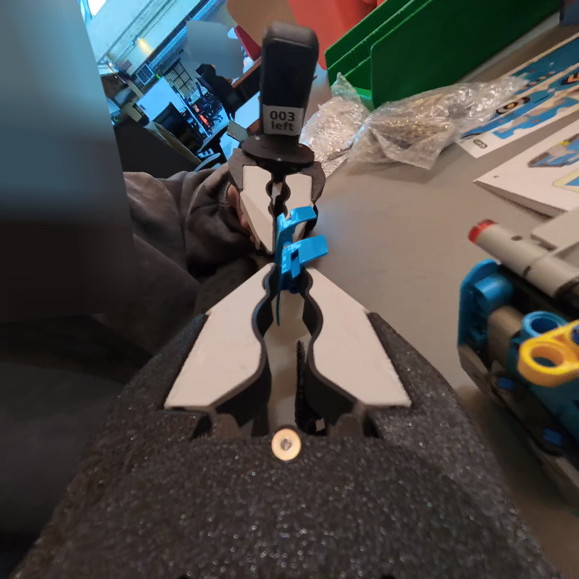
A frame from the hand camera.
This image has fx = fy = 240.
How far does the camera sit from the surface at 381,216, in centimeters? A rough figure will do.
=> I'd estimate 27 cm.
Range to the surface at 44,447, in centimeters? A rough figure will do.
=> The surface at 44,447 sits about 19 cm away.
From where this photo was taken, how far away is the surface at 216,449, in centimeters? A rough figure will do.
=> I'd say 5 cm.
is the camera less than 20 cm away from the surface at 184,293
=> No.
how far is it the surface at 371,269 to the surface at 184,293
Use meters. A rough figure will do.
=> Around 0.27 m.
